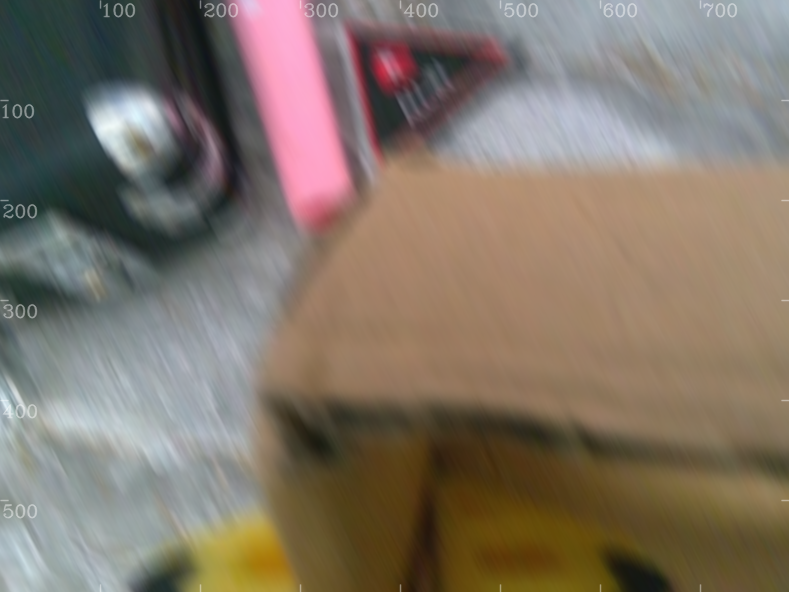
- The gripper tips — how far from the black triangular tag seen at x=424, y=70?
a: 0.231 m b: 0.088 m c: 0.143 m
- c
